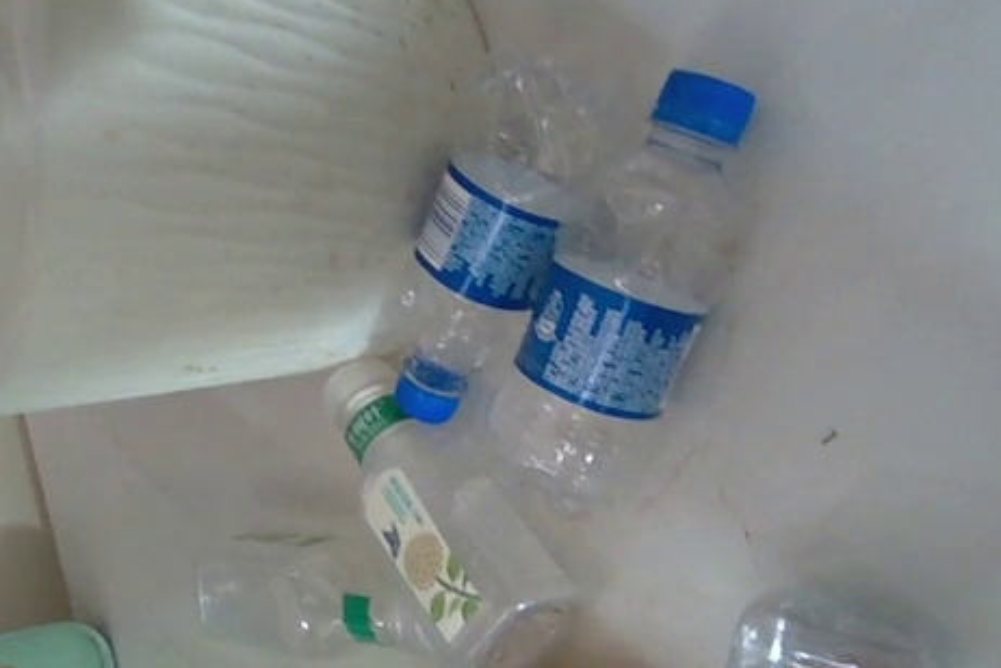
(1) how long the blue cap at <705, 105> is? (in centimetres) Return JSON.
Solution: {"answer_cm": 2.9}
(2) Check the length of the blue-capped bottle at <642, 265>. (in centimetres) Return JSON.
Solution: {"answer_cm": 14.5}
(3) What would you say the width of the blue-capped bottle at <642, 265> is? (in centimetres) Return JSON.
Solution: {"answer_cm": 5.4}
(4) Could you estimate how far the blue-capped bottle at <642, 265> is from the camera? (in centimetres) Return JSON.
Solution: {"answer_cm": 27.4}
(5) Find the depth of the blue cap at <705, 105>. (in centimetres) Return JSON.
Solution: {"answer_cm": 27.1}
